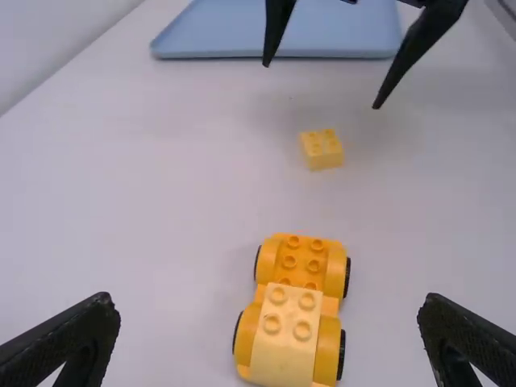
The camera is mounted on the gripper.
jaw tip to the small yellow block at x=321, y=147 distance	211 millimetres
